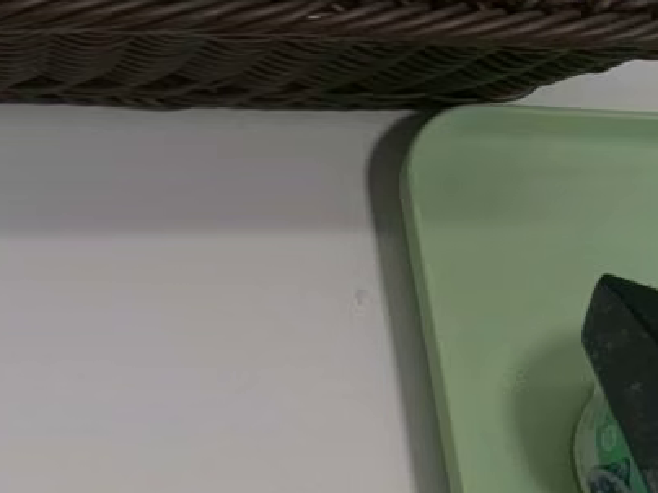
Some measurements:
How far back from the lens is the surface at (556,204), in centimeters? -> 39.9
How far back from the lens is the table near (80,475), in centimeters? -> 29.6
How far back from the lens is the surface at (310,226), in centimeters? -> 36.2
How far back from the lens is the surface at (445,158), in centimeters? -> 39.0
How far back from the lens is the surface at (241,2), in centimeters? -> 26.7
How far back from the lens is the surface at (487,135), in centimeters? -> 40.0
